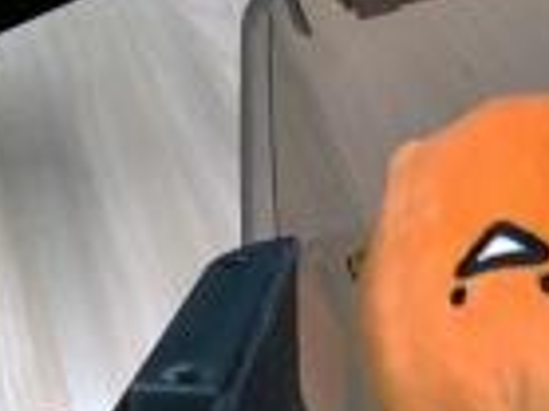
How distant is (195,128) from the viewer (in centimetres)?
47.8

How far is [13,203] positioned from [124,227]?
7.5 cm

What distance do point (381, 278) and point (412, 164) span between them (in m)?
0.051

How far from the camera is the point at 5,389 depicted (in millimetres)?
399

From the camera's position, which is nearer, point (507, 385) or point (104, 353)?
point (507, 385)

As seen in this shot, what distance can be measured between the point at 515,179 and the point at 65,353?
0.240 metres

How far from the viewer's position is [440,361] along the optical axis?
22.9 centimetres

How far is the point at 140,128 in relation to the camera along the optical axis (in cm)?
49.2

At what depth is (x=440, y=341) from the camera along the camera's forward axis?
0.755 ft

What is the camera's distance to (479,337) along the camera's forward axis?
222 millimetres

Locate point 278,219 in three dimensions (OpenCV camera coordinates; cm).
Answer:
(0.2, 0.4, 23.8)

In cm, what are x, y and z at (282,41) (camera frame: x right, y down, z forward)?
(0.4, -5.7, 30.6)

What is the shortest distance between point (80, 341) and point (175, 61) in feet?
0.627

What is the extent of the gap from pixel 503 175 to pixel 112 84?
0.328m

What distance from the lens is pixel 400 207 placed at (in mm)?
282

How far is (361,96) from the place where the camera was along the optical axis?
1.112ft

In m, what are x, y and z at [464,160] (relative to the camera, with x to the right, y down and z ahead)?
(0.060, -0.014, 0.263)

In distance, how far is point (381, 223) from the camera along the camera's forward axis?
292 mm

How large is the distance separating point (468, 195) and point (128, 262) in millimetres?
220
